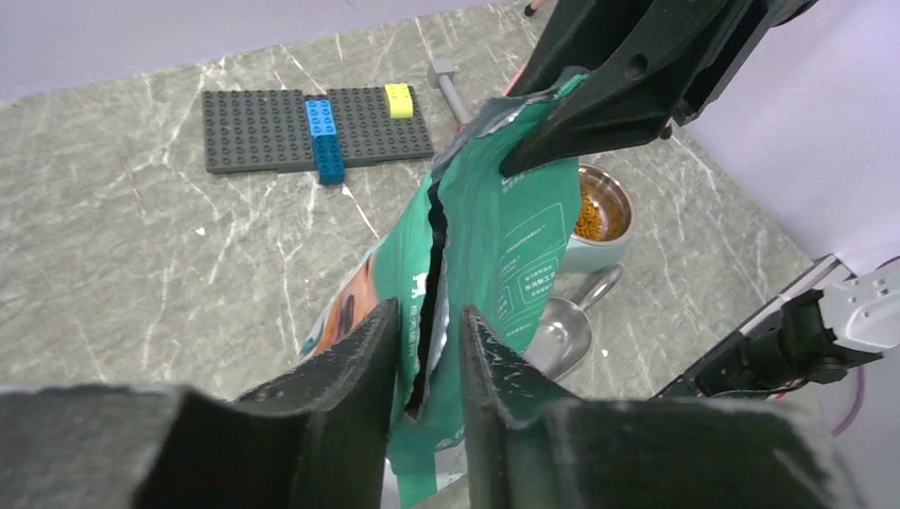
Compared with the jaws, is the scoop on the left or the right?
right
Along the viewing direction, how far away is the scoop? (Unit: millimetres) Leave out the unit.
560
